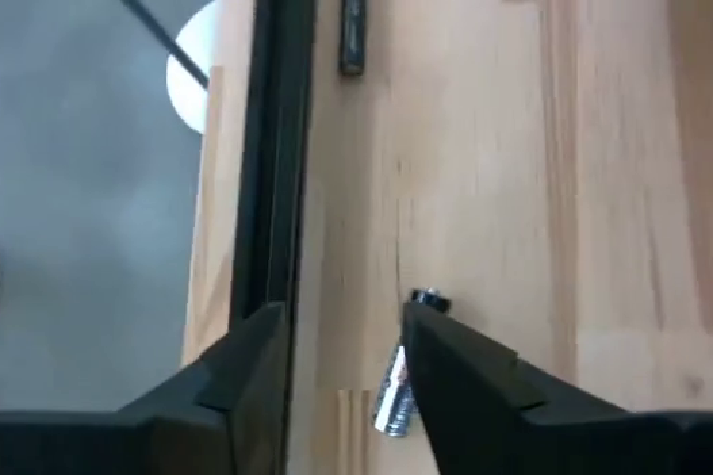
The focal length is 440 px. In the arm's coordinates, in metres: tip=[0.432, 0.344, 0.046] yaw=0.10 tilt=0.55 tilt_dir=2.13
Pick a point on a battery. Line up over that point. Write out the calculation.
Battery: at (393, 393)
Spot straight below the gripper: (376, 319)
Gap right in the picture ~ 0.005 m
Gap up in the picture ~ -0.026 m
Picture right, in the arm's axes = (cos(yaw), sin(yaw)) = (cos(0.10), sin(0.10)) = (0.995, 0.100)
Picture up, in the arm's axes = (-sin(yaw), cos(yaw)) = (-0.100, 0.995)
Move = gap right * picture right + gap up * picture up = 0.005 * (0.995, 0.100) + (-0.026) * (-0.100, 0.995) = (0.008, -0.025) m
Target = tip + move = (0.432, 0.344) + (0.008, -0.025) = (0.440, 0.319) m
Length of the move = sqrt(0.008**2 + (-0.025)**2) = 0.026 m
Lined up before the move (within 0.02 m)? 0.026 >= 0.02, so no
